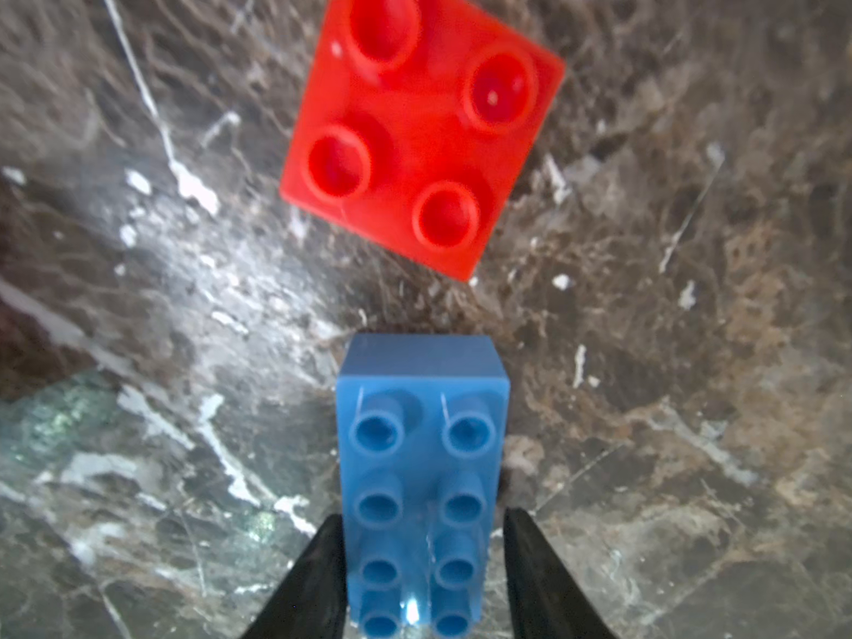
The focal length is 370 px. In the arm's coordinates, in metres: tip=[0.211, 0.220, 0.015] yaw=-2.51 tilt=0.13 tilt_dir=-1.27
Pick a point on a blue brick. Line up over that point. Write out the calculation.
Blue brick: pixel (423, 388)
Going straight down, the gripper lands at: (429, 534)
Error right in the image ≈ -0.002 m
Error up in the image ≈ 0.046 m
Image right, in the arm's axes = (cos(yaw), sin(yaw)) = (cos(-2.51), sin(-2.51)) = (-0.807, -0.590)
Image up, in the arm's axes = (-sin(yaw), cos(yaw)) = (0.590, -0.807)
Move = error right × image right + error up × image up = -0.002 × (-0.807, -0.590) + 0.046 × (0.590, -0.807) = (0.029, -0.036) m
Target = tip + move = (0.211, 0.220) + (0.029, -0.036) = (0.240, 0.184) m
Distance to move = √(0.029² + (-0.036)²) = 0.046 m
Already lined up (within 0.02 m)? 0.046 ≥ 0.02, so no
